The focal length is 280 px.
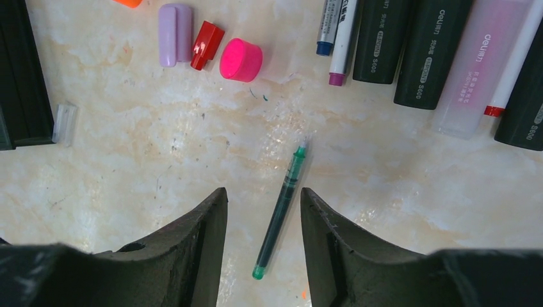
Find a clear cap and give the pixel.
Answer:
(64, 123)

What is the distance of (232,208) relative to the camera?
0.753ft

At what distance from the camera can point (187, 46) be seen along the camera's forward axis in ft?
0.670

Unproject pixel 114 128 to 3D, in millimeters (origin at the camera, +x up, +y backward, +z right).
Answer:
(25, -252, -144)

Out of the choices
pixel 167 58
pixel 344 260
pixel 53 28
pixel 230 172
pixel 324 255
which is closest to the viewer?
pixel 344 260

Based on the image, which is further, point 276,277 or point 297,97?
point 276,277

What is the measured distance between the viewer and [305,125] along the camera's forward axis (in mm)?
197

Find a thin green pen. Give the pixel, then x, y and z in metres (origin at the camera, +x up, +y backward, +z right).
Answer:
[282,204], at (-0.037, -0.208, 0.008)

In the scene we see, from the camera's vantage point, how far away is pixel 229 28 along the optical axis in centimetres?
20.1

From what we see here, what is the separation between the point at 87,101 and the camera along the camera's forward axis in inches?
10.08

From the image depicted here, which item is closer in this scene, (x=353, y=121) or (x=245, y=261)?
(x=353, y=121)

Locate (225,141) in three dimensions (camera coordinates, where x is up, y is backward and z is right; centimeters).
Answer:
(1.1, -22.0, -3.7)

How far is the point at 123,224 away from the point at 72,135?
0.331ft

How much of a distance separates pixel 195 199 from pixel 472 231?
20.5 centimetres

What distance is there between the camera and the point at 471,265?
0.034 meters

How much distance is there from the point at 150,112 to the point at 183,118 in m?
0.034

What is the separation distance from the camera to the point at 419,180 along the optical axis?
0.181 metres

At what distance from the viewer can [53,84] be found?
0.265 m

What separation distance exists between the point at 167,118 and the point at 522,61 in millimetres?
238
